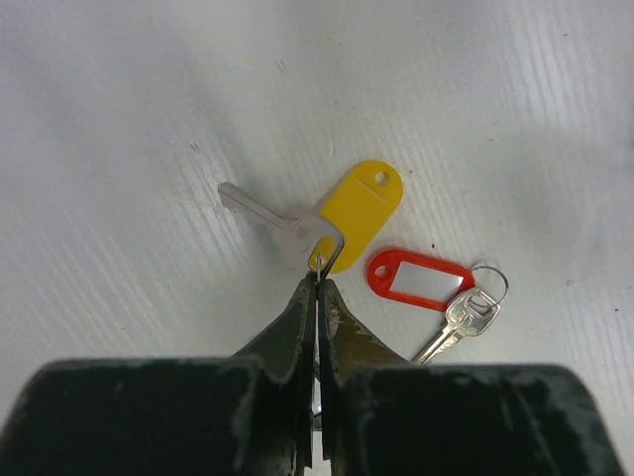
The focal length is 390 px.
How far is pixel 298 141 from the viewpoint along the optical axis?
0.146m

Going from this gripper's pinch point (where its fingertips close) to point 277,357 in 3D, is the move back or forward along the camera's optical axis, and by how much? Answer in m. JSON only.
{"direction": "back", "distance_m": 0.071}

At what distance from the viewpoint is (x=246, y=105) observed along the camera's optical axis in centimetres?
14.1

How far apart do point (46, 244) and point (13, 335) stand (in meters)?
0.043

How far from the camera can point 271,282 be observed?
0.160 meters

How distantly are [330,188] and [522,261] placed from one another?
9.0 cm

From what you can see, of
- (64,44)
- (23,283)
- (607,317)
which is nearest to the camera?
(64,44)

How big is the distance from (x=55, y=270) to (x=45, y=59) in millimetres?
77

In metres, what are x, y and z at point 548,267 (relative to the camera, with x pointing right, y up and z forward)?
(0.099, -0.013, 0.169)

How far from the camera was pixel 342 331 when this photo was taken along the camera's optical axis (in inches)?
3.69

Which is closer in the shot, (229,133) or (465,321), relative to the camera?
(229,133)

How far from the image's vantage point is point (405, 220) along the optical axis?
15.8 cm

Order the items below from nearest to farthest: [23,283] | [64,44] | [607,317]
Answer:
1. [64,44]
2. [23,283]
3. [607,317]

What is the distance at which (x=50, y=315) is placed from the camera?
155 mm

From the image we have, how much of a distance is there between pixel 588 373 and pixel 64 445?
0.222m

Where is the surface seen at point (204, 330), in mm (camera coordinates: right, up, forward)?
(-50, -39, 163)

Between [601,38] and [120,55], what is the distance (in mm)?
177

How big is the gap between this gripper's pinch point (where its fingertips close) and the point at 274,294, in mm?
22

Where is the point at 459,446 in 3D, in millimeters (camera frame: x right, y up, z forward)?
(10, -16, 29)

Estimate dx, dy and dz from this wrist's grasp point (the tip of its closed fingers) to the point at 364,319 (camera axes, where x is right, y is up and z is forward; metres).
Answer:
(0.020, -0.017, 0.019)

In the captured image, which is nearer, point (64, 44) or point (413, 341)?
point (64, 44)

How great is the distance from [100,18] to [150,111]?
0.108ft

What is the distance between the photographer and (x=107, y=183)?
144 mm

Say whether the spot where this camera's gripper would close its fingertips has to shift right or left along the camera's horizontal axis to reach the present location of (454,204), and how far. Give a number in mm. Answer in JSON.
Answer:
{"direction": "right", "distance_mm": 56}

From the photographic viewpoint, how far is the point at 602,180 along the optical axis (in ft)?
0.526

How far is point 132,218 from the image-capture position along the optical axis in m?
0.148

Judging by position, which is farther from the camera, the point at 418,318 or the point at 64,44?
the point at 418,318
